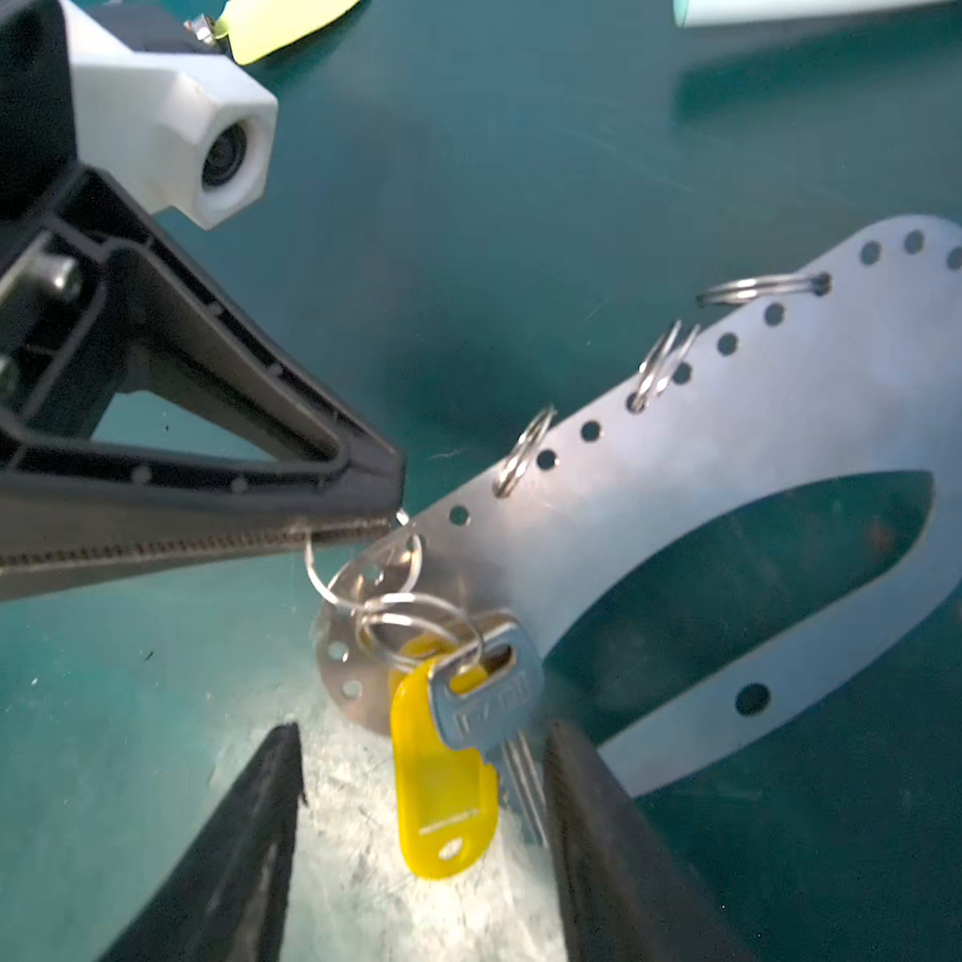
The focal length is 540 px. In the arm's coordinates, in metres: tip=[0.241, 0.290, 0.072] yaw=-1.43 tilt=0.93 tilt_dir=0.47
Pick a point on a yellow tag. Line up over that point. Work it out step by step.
Yellow tag: pixel (441, 783)
Where the gripper would land: (429, 742)
Offset right in the image ≈ 0.000 m
Offset up in the image ≈ -0.008 m
Image right, in the arm's axes = (cos(yaw), sin(yaw)) = (cos(-1.43), sin(-1.43)) = (0.140, -0.990)
Image up, in the arm's axes = (-sin(yaw), cos(yaw)) = (0.990, 0.140)
Move = offset right * image right + offset up * image up = 0.000 * (0.140, -0.990) + (-0.008) * (0.990, 0.140) = (-0.008, -0.001) m
Target = tip + move = (0.241, 0.290) + (-0.008, -0.001) = (0.233, 0.289) m
Length of the move = sqrt((-0.008)^2 + (-0.001)^2) = 0.008 m
Lined up before the move (within 0.02 m)? 0.008 < 0.02, so yes
